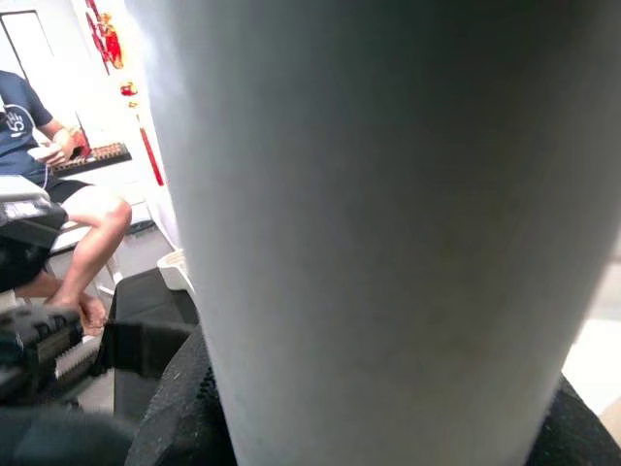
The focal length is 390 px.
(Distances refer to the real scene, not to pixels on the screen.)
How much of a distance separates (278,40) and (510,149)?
26 millimetres

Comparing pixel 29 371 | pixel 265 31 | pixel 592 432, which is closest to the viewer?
pixel 265 31

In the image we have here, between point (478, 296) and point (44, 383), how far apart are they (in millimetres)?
174

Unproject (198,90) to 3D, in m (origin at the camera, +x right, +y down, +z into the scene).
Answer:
(-0.013, -0.016, 0.045)

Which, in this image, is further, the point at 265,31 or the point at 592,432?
the point at 592,432

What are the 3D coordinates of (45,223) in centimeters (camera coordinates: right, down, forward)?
(-11.3, -0.2, 16.6)

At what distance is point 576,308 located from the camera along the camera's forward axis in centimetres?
5.4

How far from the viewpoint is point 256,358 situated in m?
0.059

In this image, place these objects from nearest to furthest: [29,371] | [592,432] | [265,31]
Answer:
[265,31], [592,432], [29,371]

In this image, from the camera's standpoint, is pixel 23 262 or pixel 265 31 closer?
pixel 265 31

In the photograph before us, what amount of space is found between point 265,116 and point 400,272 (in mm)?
24

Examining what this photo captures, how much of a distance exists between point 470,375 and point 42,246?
0.582ft

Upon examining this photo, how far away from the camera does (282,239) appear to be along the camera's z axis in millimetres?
48

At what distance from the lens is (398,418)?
59 mm

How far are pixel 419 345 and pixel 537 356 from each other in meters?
0.018

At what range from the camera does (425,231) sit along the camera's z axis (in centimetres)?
4.4

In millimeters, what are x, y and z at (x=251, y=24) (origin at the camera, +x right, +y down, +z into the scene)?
(-6, -21, 40)

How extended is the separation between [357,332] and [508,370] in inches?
0.89

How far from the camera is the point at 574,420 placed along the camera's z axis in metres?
0.065

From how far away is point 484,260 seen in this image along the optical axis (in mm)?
46

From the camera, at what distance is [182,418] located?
0.062 metres

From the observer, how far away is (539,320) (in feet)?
0.170

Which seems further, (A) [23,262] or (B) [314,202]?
(A) [23,262]
